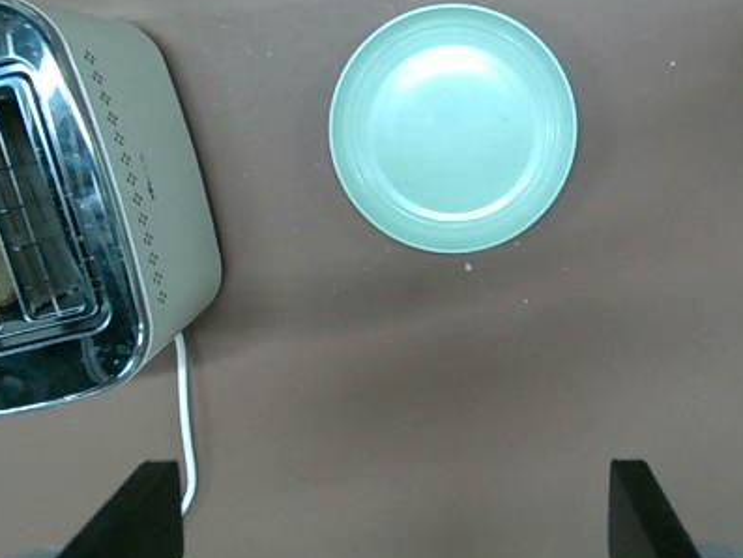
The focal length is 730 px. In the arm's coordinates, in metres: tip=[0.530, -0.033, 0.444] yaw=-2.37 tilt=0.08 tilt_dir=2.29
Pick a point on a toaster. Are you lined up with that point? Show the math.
Toaster: at (146, 193)
Going straight down, the gripper lands at: (434, 184)
Offset right in the picture ≈ -0.188 m
Offset up in the picture ≈ 0.016 m
Picture right, in the arm's axes = (cos(yaw), sin(yaw)) = (cos(-2.37), sin(-2.37)) = (-0.717, -0.697)
Picture up, in the arm's axes = (-sin(yaw), cos(yaw)) = (0.697, -0.717)
Move = offset right × picture right + offset up × picture up = -0.188 × (-0.717, -0.697) + 0.016 × (0.697, -0.717) = (0.146, 0.120) m
Goal = tip + move = (0.530, -0.033) + (0.146, 0.120) = (0.676, 0.087) m
Length of the move = √(0.146² + 0.120²) = 0.189 m
Lined up (within 0.02 m)? 0.189 ≥ 0.02, so no
